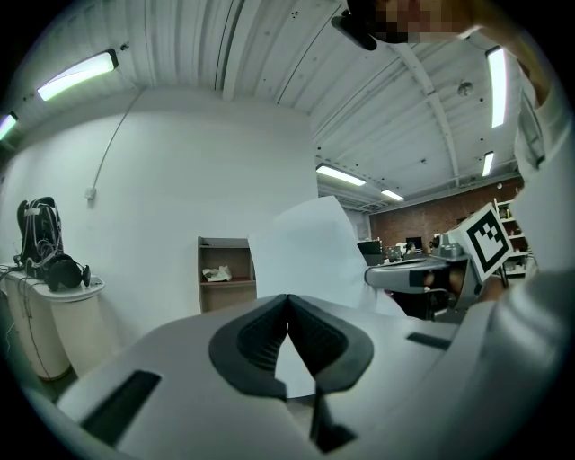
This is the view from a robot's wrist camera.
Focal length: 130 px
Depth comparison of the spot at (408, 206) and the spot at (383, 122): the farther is the spot at (408, 206).
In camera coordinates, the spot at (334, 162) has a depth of 253 centimetres.
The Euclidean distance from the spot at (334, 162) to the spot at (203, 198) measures 256 centimetres.
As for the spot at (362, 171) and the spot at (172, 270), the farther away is the spot at (362, 171).
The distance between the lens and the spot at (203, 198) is 85 centimetres.
